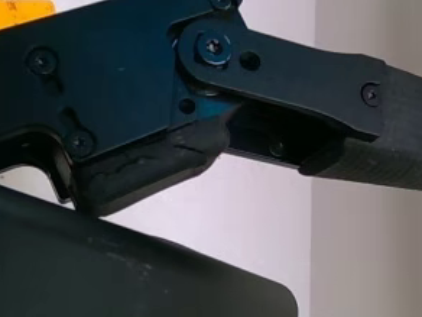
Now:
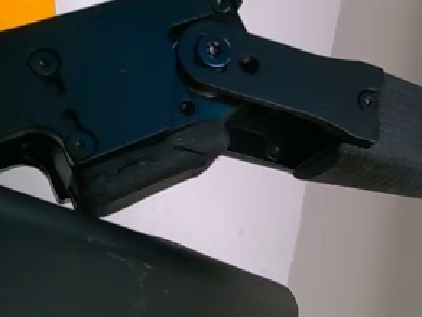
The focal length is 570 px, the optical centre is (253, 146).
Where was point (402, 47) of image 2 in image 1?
hidden
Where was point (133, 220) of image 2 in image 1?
hidden
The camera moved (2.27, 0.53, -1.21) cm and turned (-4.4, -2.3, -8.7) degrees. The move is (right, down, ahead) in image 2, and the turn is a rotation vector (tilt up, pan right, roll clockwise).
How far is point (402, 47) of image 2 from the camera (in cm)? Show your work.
Match in image 1: hidden, so can't triangulate
Estimated depth ~ 106.8 cm
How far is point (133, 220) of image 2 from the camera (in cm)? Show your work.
Match in image 1: hidden, so can't triangulate
Estimated depth ~ 38.6 cm
